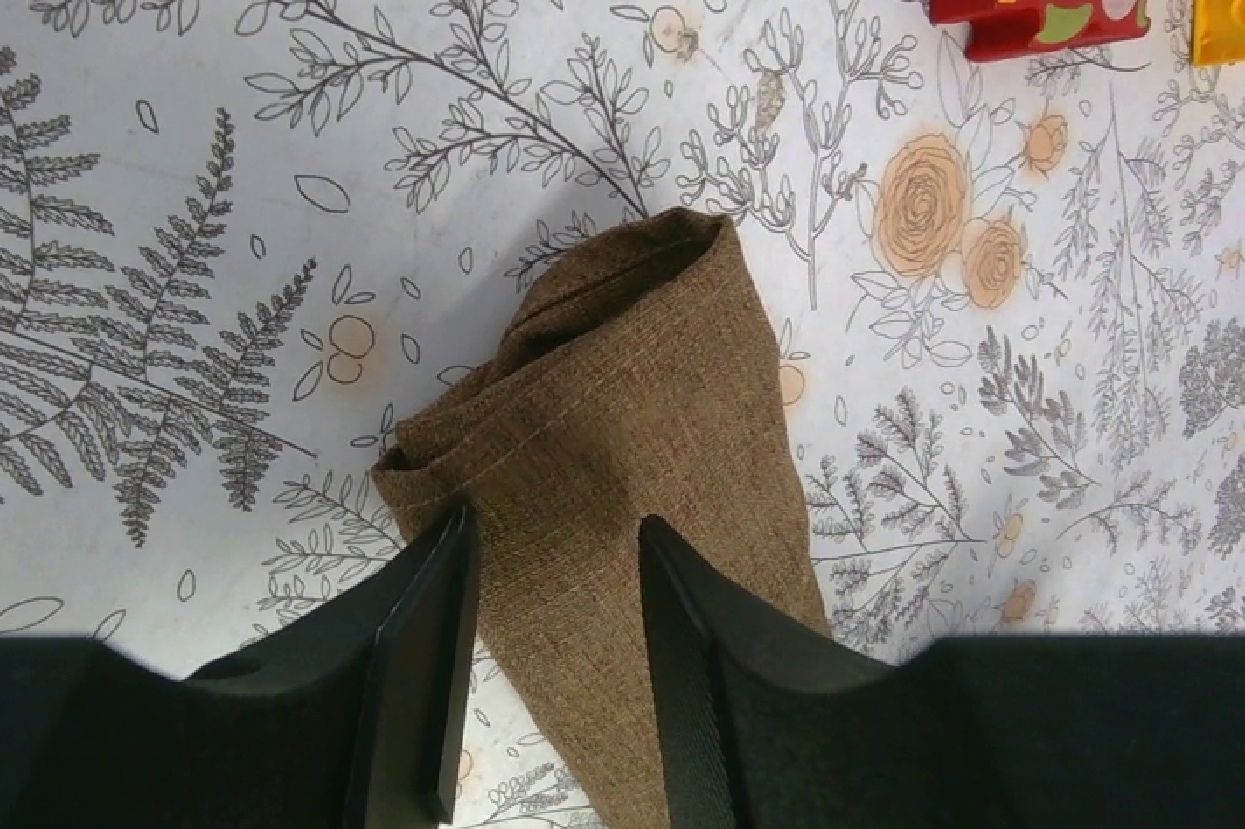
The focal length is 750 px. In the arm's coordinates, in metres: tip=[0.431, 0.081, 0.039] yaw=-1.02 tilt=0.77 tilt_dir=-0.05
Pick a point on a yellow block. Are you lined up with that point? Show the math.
Yellow block: pixel (1233, 35)
Spot straight below the gripper: (553, 522)
Offset right in the image ~ 0.252 m
Offset up in the image ~ 0.116 m
Image right, in the arm's axes = (cos(yaw), sin(yaw)) = (cos(-1.02), sin(-1.02)) = (0.523, -0.852)
Image up, in the arm's axes = (-sin(yaw), cos(yaw)) = (0.852, 0.523)
Move = offset right * image right + offset up * image up = 0.252 * (0.523, -0.852) + 0.116 * (0.852, 0.523) = (0.231, -0.154) m
New position = tip + move = (0.431, 0.081) + (0.231, -0.154) = (0.662, -0.073) m
Distance to move = sqrt(0.231**2 + (-0.154)**2) = 0.278 m
Lined up (within 0.02 m)? 0.278 >= 0.02, so no
